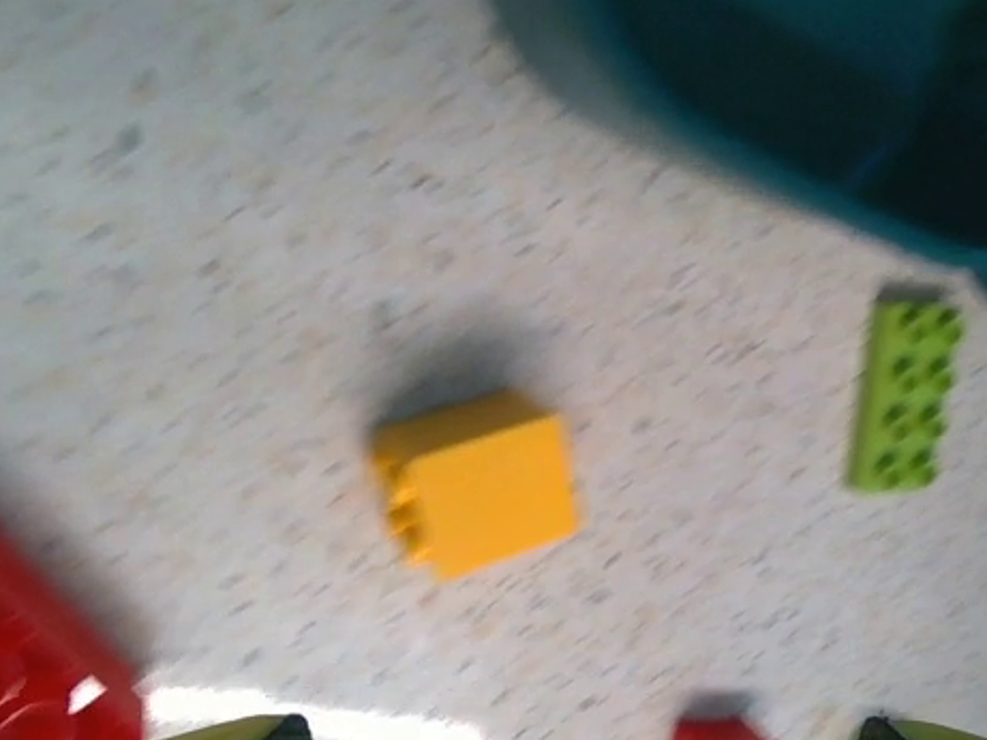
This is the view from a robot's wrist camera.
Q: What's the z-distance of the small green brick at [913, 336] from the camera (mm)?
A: Roughly 266 mm.
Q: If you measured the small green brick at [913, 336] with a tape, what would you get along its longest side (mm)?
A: Estimated 62 mm.
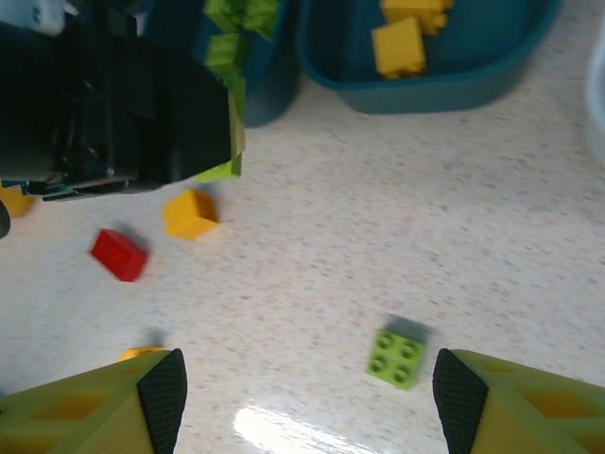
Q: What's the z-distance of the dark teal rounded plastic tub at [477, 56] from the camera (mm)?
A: Roughly 274 mm.
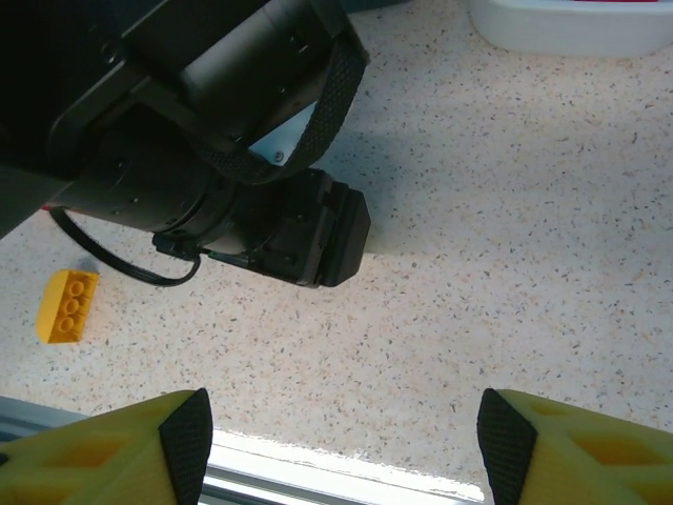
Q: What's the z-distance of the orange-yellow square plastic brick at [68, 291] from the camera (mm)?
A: Roughly 347 mm.
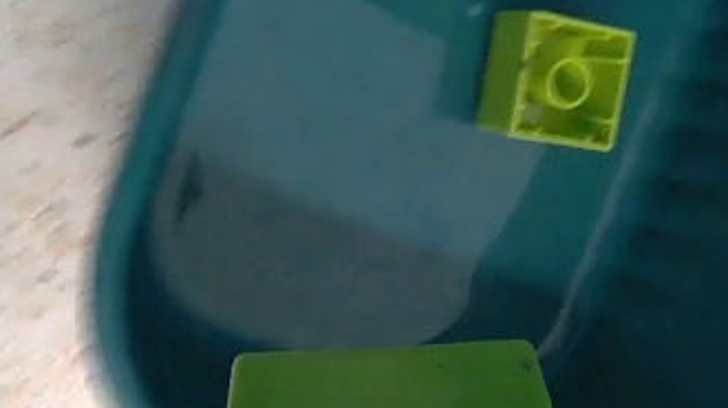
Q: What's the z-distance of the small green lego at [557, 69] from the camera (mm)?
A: Roughly 221 mm.
